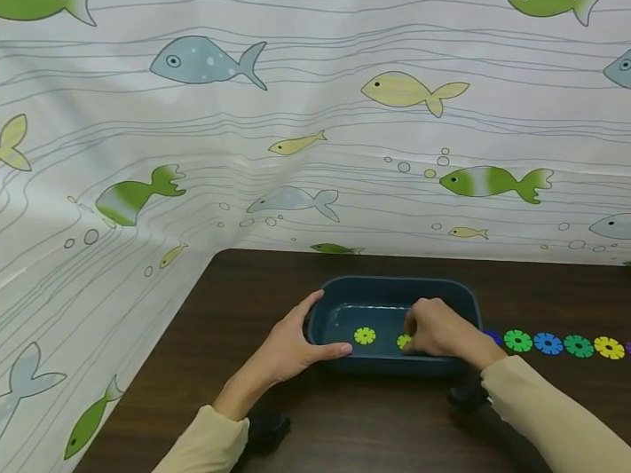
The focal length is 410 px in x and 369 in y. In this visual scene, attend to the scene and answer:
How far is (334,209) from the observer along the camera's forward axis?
2.404ft

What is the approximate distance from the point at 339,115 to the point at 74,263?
1.247 feet

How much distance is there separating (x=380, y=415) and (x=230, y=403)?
189mm

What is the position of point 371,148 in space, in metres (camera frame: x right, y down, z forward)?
(0.087, -0.152, 0.625)

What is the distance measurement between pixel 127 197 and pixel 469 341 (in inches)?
20.46

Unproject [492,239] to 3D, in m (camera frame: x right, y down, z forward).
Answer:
(0.319, 0.007, 0.703)

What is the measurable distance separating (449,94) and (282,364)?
450 mm

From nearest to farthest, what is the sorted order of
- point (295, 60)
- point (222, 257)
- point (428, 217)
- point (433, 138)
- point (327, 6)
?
point (327, 6), point (295, 60), point (433, 138), point (428, 217), point (222, 257)

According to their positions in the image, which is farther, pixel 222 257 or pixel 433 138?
pixel 222 257

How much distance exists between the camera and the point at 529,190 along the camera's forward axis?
1.998ft

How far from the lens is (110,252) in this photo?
21.85 inches

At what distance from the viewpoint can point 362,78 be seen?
0.543 meters

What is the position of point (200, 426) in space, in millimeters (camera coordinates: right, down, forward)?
(-115, 217, 469)

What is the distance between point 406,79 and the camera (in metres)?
0.542

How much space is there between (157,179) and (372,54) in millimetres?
383

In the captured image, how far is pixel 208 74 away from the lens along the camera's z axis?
0.546 metres

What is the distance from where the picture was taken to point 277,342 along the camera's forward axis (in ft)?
1.795

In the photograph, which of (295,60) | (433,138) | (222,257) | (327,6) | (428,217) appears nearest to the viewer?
(327,6)

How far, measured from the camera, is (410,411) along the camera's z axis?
541mm

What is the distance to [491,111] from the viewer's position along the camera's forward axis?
0.535 metres

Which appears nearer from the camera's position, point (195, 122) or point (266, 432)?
point (266, 432)

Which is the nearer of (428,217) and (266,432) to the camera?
(266,432)

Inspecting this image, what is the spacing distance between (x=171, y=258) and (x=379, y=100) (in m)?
0.419
